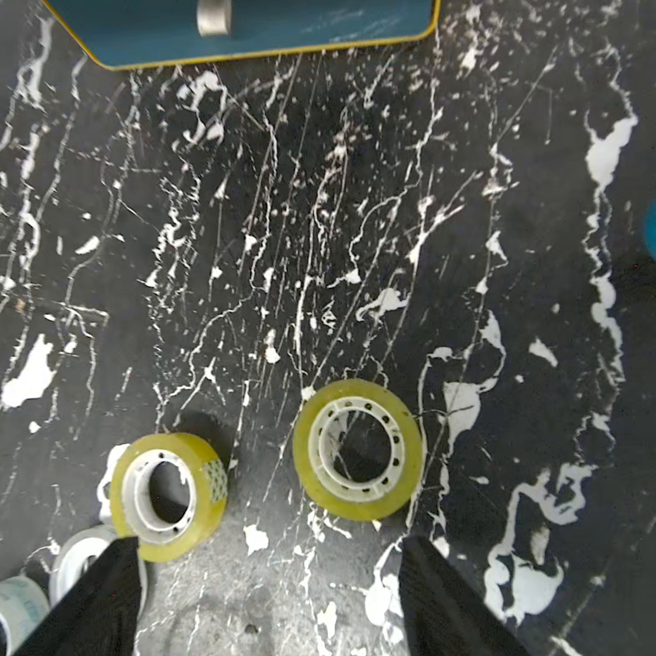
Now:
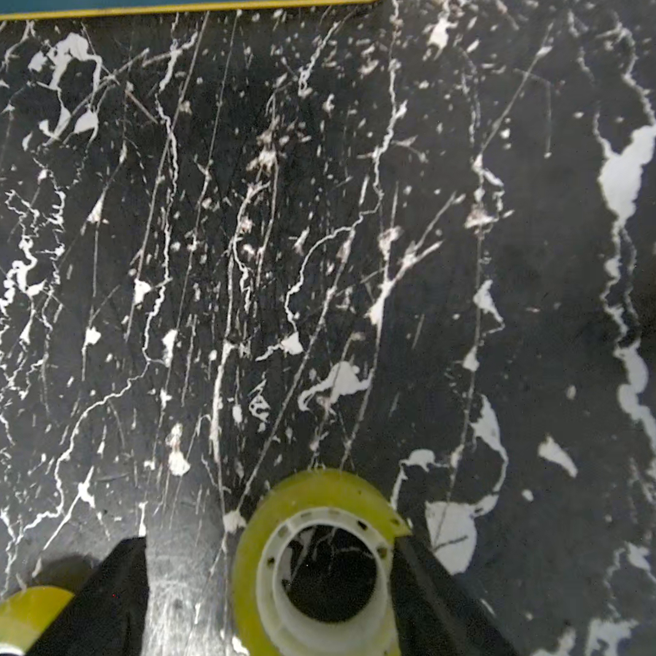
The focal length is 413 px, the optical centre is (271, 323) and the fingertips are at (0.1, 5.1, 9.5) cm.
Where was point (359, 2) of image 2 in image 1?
[410, 40]
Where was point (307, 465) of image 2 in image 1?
[361, 356]
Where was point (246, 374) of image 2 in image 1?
[321, 296]
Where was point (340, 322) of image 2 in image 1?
[387, 261]
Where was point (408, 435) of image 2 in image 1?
[433, 337]
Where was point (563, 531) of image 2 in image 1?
[544, 404]
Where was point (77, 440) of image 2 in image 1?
[205, 340]
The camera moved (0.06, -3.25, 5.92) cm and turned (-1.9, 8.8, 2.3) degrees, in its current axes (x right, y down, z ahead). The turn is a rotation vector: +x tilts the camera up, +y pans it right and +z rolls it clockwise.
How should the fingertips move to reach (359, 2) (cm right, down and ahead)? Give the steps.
Match in image 1: (410, 40)
Lens distortion: small, but non-square pixels can throw off triangulation
Depth ≈ 13.8 cm
Right of the camera ≈ 3.0 cm
Down from the camera ≈ -10.0 cm
Offset = (right, down, depth) - fingertips = (3.0, -10.0, 13.8) - (0.1, 5.1, 9.5) = (2.9, -15.1, 4.3) cm
Would closing now pinch that exact spot? no
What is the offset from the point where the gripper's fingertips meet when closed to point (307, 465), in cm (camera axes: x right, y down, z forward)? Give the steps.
Match in image 1: (361, 356)
Lens distortion: small
Without the rotation = (361, 356) rotated by (1.9, -8.8, -2.3) degrees = (297, 339)
Shift in y = 339 - 465 = -126 px
Pixels from centre = 339 - 323 = 16 px
Depth = (focal length · move down - pixels from centre · move ahead) / shift = (413 · (-3.25) - 16 · 5.92) / (-126) = (-1342.25 - 94.72) / (-126) = -1436.97 / (-126) = 11.4 cm
Right of the camera ≈ 1.0 cm
Down from the camera ≈ 3.6 cm
Offset = (right, down, depth) - fingertips = (1.0, 3.6, 11.4) - (0.1, 5.1, 9.5) = (0.9, -1.5, 1.9) cm
Would closing now pinch that exact spot? no
